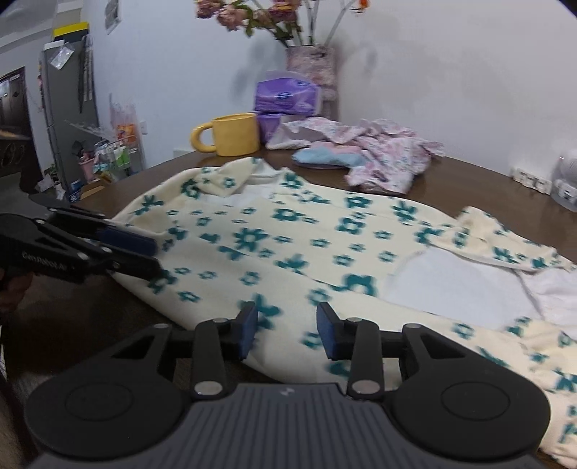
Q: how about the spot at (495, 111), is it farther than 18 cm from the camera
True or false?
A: True
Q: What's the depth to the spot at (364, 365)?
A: 6.5 cm
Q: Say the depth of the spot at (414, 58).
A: 48.2 cm
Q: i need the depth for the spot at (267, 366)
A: 13.9 cm
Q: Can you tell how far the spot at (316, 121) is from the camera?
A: 49.4 cm
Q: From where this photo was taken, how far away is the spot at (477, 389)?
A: 4.6 cm
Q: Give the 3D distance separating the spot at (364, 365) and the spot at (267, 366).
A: 8.9 cm
